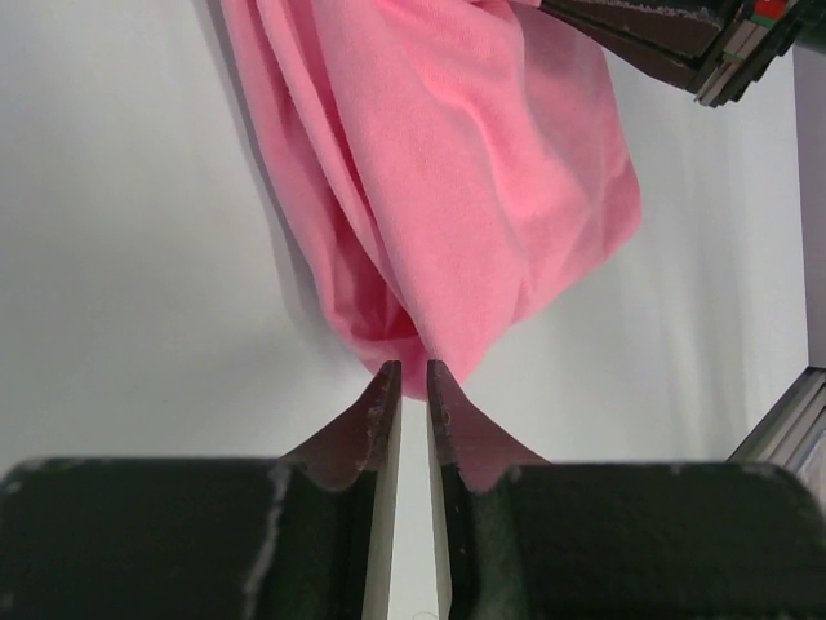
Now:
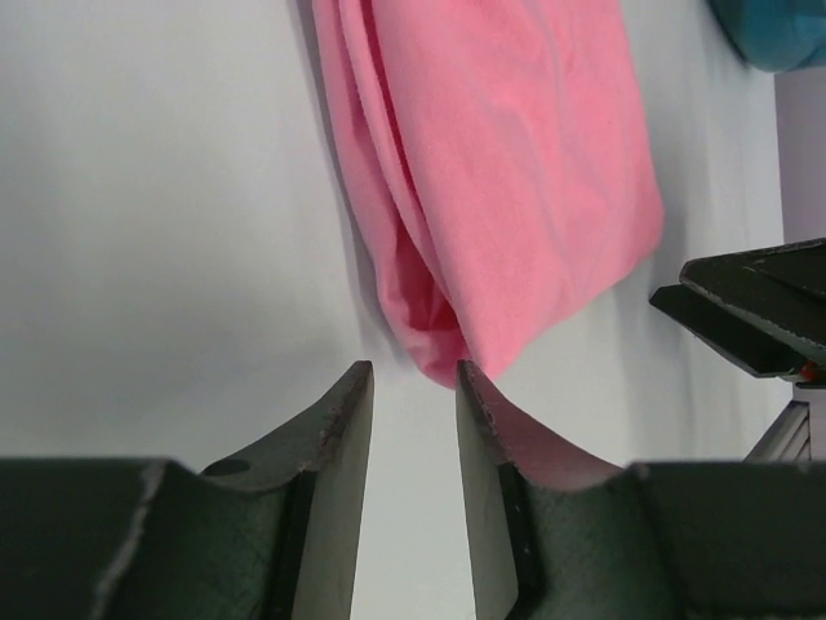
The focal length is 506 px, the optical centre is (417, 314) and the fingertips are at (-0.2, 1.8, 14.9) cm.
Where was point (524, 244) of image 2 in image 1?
[481, 243]
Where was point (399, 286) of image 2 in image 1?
[344, 289]
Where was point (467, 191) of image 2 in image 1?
[420, 193]
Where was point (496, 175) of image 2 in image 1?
[450, 175]
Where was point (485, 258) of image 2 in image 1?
[441, 263]
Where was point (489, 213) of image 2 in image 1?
[440, 213]
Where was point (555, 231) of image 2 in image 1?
[514, 230]
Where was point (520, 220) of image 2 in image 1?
[476, 217]
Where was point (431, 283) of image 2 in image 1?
[384, 290]
